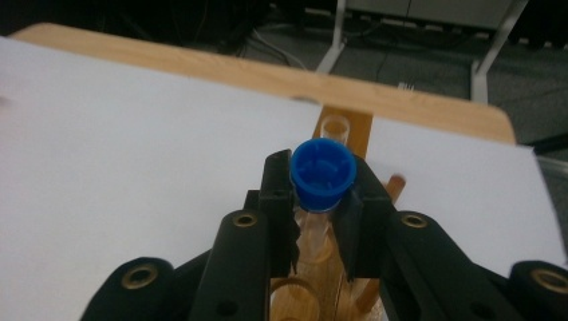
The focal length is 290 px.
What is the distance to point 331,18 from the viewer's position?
1.97 m

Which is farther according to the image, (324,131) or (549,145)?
(549,145)

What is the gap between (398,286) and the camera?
66mm

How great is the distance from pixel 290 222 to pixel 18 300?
239mm

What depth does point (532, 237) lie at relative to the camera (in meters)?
0.23

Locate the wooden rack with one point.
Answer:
(348,127)

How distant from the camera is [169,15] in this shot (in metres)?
1.39

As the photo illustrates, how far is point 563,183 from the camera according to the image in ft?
3.61

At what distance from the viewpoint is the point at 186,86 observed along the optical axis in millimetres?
372

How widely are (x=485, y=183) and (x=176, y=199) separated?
0.922 ft

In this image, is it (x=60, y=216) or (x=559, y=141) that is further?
(x=559, y=141)

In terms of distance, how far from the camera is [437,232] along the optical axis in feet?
0.21

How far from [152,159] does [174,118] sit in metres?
0.06

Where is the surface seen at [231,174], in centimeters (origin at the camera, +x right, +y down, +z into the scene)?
(-4.9, 1.3, 27.5)

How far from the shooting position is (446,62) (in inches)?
62.21

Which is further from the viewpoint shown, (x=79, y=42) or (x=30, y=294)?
(x=79, y=42)

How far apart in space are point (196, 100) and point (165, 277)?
320mm

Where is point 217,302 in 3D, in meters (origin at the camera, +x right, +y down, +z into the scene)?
(-0.011, 0.023, 0.048)
